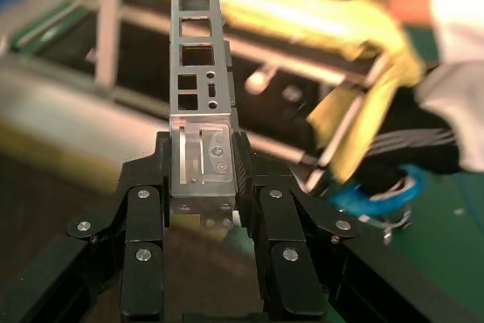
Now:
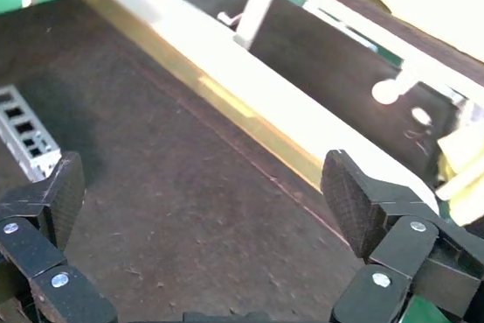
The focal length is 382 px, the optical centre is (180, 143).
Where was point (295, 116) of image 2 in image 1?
hidden
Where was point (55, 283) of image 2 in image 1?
on the gripper
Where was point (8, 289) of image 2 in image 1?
on the gripper
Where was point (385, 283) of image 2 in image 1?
on the gripper
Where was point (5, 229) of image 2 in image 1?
on the gripper
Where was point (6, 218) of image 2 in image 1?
on the gripper
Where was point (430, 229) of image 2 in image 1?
on the gripper
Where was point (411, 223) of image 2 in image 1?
on the gripper
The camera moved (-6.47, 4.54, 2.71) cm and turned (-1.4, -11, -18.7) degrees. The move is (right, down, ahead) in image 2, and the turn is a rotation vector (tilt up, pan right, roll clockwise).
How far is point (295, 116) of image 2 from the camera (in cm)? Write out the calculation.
Same point in image 1: hidden, so can't triangulate
Depth ≈ 50.3 cm
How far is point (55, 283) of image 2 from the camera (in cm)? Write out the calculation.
Same point in image 1: it moves with the camera, so can't triangulate
Depth ≈ 8.5 cm
